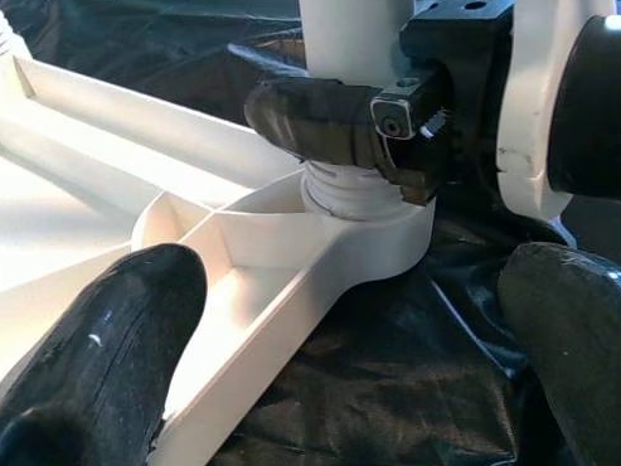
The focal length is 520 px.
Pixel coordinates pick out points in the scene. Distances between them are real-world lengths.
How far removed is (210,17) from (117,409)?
381 mm

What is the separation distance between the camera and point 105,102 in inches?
11.28

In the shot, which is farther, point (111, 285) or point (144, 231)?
point (144, 231)

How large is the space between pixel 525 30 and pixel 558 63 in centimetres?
1.0

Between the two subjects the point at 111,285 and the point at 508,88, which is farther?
the point at 508,88

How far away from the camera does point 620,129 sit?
10.9cm

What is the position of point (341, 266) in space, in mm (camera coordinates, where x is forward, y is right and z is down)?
(183, 11, 12)

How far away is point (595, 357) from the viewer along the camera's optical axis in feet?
0.237

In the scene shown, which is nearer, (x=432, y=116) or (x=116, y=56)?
(x=432, y=116)

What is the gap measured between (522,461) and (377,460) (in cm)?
4.1

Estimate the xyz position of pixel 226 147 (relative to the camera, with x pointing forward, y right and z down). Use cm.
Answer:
(24.0, -4.0, -4.0)

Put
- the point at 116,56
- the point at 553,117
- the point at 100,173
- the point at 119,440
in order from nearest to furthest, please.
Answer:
1. the point at 119,440
2. the point at 553,117
3. the point at 100,173
4. the point at 116,56

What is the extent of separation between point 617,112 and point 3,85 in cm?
34.8

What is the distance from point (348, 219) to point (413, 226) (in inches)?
0.94

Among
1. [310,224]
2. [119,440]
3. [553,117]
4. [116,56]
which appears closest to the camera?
[119,440]

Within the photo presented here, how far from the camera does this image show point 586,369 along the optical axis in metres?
0.074

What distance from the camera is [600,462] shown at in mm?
71

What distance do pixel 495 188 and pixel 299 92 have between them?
6.3cm

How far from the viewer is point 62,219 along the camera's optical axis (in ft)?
0.783

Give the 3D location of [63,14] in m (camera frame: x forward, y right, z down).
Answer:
(0.444, -0.217, -0.192)

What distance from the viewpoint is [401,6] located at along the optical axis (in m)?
0.144

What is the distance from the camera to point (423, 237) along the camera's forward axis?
0.192 meters

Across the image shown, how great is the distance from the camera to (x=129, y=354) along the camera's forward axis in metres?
0.069
